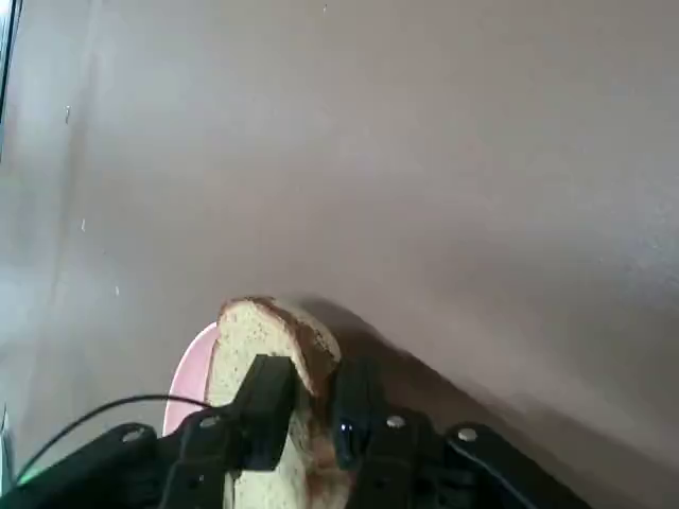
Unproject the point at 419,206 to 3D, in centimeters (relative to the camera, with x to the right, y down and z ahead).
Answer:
(3.5, -2.4, 18.6)

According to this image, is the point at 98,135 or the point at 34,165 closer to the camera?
the point at 98,135

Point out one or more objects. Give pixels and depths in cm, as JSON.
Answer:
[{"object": "bread slice", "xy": [260, 339], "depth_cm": 18.4}]

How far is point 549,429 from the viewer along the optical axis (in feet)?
0.468

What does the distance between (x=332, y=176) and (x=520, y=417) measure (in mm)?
148

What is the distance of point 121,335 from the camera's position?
43.5 centimetres

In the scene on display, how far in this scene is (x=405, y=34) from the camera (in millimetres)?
199

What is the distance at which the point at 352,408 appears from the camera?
11.5 centimetres

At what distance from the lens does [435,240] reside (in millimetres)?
179

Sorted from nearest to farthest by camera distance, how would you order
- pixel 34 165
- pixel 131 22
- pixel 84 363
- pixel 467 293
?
pixel 467 293, pixel 131 22, pixel 84 363, pixel 34 165

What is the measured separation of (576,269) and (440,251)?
2.11 inches

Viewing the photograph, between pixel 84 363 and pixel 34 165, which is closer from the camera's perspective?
pixel 84 363

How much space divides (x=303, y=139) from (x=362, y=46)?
0.061m

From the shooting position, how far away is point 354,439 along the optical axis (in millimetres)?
109

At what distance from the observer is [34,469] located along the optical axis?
0.660 meters

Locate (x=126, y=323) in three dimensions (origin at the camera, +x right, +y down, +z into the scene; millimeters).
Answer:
(-226, 68, 427)

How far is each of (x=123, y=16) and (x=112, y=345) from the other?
40.1 cm

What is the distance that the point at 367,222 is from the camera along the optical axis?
20.7 centimetres
